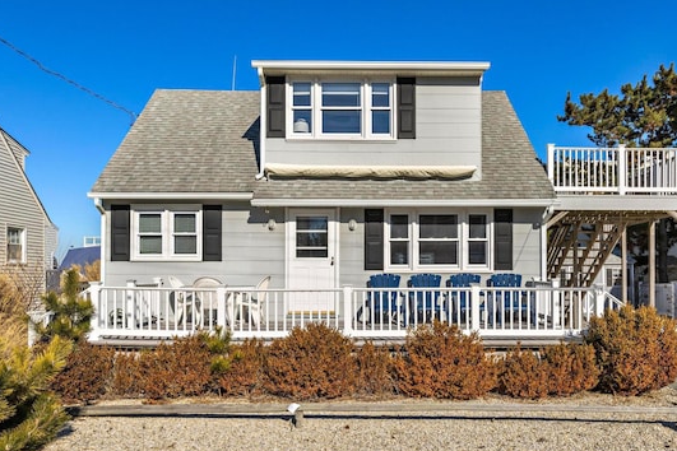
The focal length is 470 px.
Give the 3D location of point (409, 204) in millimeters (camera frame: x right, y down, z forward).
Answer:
(1425, -419, 9298)

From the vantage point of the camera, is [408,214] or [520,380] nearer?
[520,380]

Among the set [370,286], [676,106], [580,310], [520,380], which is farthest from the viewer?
[676,106]

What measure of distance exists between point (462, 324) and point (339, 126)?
4.90 m

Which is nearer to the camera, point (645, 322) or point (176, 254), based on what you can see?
point (645, 322)

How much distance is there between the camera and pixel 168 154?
1089 cm

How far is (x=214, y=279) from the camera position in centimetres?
977

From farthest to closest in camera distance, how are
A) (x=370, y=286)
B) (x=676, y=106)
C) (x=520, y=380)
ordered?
(x=676, y=106) > (x=370, y=286) > (x=520, y=380)

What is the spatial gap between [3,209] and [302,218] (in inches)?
583

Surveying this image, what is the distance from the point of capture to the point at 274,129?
10.1 metres

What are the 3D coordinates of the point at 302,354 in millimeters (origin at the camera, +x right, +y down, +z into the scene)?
(-470, 1725, 6291)

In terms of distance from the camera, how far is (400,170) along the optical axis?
31.7ft

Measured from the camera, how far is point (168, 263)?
10066 millimetres

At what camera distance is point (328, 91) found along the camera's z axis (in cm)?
1016

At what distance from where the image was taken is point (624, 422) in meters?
5.37

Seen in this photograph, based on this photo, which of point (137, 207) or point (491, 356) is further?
point (137, 207)

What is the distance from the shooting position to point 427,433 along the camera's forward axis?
5.14 m

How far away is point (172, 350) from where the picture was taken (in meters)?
6.46

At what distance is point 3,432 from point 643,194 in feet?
37.6

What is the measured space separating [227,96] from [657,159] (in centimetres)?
1061

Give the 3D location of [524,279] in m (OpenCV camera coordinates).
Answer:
(3.88, 1.13, 9.63)

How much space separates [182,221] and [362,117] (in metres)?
4.43

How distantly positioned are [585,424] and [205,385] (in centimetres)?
484
